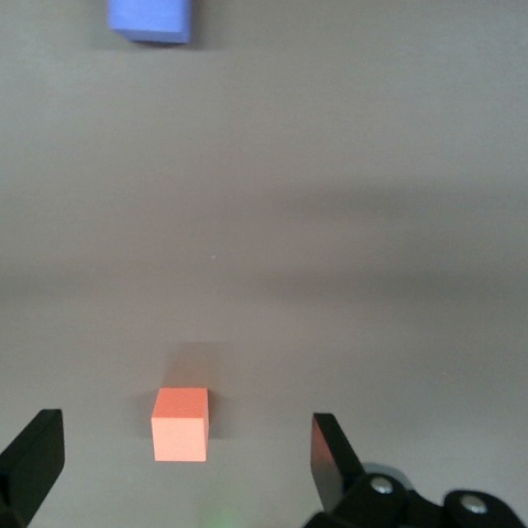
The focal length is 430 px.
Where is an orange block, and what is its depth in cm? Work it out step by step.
Location: (180, 425)
Opposite edges: (180, 387), (180, 461)
Apparent span = 461 - 387 = 74 px
Physical span ≈ 8.5 cm
Distance = focal length * physical span / apparent span = 430 * 8.5 / 74 = 49.4 cm
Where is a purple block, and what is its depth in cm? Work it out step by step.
Location: (149, 19)
Opposite edges: (107, 22), (191, 22)
Apparent span = 191 - 107 = 84 px
Physical span ≈ 7.3 cm
Distance = focal length * physical span / apparent span = 430 * 7.3 / 84 = 37.4 cm
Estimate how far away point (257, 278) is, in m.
0.484
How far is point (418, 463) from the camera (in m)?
0.574
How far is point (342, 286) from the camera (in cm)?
48.5
